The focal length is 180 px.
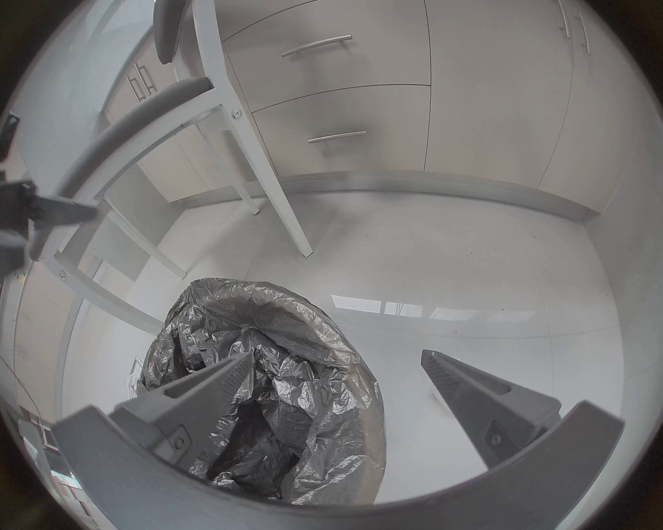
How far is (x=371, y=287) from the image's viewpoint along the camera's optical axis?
0.395 m

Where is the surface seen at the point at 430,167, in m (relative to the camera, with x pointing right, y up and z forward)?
(0.266, 0.267, 0.414)

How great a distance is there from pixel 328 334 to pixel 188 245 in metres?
0.858

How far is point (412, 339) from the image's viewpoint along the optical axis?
1.036 ft

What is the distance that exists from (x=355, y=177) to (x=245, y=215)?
45.3 centimetres

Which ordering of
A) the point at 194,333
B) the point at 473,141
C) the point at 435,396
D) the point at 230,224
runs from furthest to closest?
the point at 230,224 → the point at 473,141 → the point at 435,396 → the point at 194,333

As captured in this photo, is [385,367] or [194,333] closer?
[194,333]

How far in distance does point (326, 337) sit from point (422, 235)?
441 millimetres

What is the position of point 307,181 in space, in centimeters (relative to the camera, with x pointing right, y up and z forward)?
(-9.4, 30.6, 61.4)

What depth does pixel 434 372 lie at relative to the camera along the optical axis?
0.248 ft

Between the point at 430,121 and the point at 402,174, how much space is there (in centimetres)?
19.7

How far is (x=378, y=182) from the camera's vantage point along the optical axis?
55.7 centimetres

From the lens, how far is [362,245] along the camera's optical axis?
465mm

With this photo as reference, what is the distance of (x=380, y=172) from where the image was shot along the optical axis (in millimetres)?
521

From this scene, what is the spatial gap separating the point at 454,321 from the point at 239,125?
0.517 m

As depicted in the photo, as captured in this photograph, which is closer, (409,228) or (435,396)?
(435,396)

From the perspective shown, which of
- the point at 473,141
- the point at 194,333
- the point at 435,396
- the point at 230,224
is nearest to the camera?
the point at 194,333

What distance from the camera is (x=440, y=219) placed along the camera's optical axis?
0.465m

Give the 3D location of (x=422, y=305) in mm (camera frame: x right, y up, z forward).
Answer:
(189, -84, 348)

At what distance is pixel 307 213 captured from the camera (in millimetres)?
586

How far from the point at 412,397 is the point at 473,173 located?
562mm

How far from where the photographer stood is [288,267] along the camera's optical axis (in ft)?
1.552

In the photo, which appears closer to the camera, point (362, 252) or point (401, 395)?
point (401, 395)
